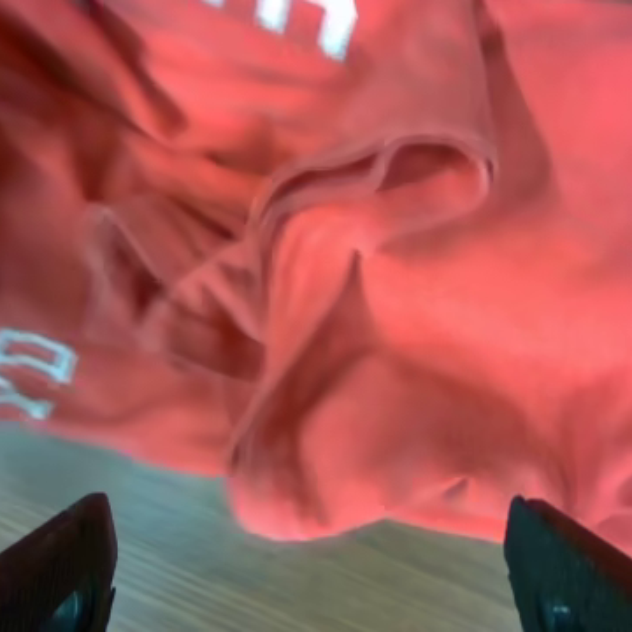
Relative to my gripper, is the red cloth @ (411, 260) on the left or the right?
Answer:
That's right.
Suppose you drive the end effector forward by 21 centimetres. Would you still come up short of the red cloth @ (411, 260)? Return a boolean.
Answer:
false
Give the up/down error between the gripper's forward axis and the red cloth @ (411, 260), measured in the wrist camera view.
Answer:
Estimate: 1.6 centimetres up.
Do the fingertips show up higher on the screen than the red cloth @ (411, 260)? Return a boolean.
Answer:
False.
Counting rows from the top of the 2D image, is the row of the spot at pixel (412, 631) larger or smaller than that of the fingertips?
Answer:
The row number is larger for the spot at pixel (412, 631).
